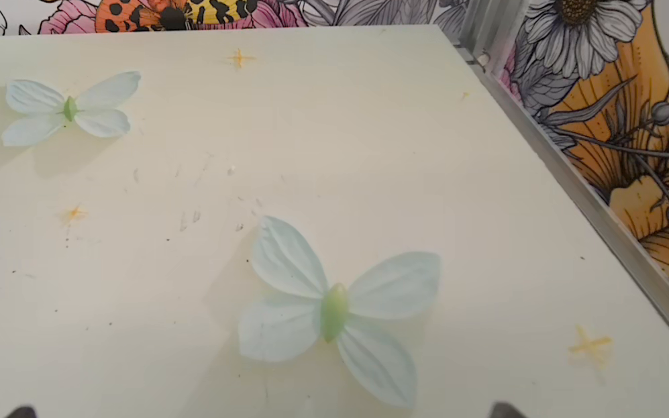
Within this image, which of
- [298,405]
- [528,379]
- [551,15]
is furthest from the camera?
[551,15]

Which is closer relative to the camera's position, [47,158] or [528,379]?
[528,379]

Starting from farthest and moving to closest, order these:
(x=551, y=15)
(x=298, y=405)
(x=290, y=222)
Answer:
1. (x=551, y=15)
2. (x=290, y=222)
3. (x=298, y=405)

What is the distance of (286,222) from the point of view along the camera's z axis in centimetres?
27.2

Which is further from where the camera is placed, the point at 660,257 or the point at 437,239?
the point at 660,257

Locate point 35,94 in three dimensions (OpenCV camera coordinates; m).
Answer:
(-0.234, -0.083, 0.314)

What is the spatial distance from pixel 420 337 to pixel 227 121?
189 mm

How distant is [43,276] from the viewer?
0.733ft

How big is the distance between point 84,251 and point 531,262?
0.253 meters

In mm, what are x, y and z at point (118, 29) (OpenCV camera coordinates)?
(-209, -161, 395)

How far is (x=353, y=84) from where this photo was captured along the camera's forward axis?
373 mm

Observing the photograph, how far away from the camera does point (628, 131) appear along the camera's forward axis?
0.364m

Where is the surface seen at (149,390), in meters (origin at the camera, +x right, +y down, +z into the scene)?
(-0.084, 0.076, 0.199)

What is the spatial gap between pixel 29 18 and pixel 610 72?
1.612 ft

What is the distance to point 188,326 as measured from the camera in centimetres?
22.2

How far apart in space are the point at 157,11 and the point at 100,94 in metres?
0.116

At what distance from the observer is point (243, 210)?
273 mm

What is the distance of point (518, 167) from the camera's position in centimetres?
33.4

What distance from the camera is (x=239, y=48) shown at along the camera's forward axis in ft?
1.275

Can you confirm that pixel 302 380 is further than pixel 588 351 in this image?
No

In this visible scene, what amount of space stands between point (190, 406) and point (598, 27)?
1.256 feet

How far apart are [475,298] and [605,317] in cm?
6.6

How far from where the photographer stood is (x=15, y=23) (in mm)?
366
